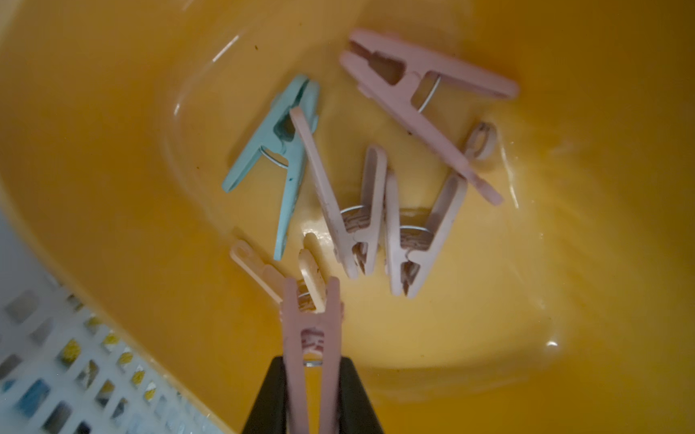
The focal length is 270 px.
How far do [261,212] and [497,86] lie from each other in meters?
0.106

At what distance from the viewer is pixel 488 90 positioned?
9.6 cm

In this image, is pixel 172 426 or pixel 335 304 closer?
pixel 335 304

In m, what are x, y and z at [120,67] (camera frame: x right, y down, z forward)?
(-0.073, -0.045, 0.079)

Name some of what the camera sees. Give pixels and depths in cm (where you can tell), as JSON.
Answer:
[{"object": "yellow tub", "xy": [115, 142], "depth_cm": 9.3}, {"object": "pink clothespin", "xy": [311, 322]}]

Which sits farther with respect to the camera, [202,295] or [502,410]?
[502,410]

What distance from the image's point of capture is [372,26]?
3.88 inches

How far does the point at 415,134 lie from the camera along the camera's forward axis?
10.3 centimetres

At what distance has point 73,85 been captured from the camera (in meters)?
0.070

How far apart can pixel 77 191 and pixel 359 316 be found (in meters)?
0.139

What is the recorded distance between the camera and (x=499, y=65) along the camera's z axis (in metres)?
0.099

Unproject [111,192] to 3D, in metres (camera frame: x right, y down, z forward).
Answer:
(-0.088, -0.009, 0.092)

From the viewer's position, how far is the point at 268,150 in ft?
0.380

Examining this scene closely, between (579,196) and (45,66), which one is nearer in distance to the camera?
(45,66)

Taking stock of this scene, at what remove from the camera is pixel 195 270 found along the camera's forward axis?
11.7 cm

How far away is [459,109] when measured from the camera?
109mm

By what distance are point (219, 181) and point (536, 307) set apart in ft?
0.564

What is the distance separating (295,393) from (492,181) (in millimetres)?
106
